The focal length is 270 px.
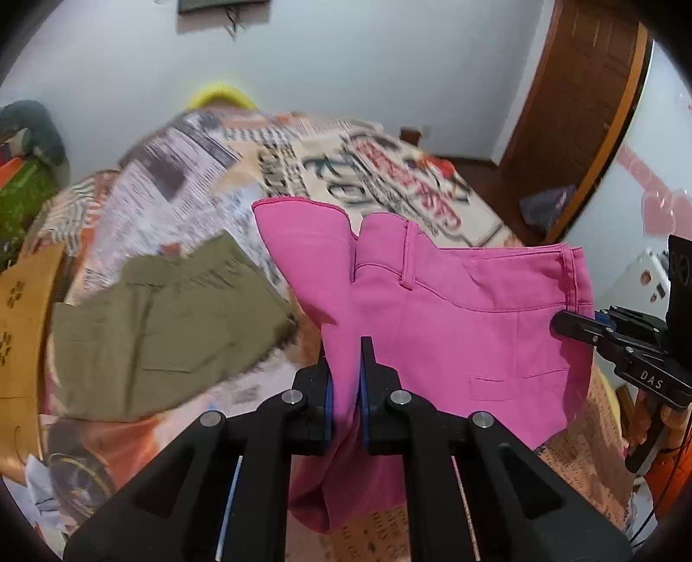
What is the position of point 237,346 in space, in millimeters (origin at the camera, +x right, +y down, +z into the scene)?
(-113, 71, 254)

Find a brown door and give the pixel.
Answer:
(580,108)

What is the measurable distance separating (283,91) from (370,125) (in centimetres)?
65.8

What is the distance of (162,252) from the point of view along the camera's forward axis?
322 mm

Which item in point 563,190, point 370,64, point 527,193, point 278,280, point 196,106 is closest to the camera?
point 278,280

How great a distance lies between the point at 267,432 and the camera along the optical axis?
6.3 centimetres

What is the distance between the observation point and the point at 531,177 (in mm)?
1592

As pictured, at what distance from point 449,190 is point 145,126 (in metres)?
1.308

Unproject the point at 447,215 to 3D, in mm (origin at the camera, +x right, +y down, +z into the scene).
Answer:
(159, -99, 389)

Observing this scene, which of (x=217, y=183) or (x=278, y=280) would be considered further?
(x=217, y=183)

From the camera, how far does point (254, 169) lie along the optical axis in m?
0.396

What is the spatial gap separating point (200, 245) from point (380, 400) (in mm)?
321

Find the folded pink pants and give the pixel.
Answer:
(454,329)

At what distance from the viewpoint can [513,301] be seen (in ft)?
0.554

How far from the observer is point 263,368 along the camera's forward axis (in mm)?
227

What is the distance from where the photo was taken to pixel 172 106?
2.693 ft

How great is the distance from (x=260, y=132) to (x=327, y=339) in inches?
19.12

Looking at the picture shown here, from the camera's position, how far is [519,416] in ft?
0.412

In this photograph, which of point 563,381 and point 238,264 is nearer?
point 563,381
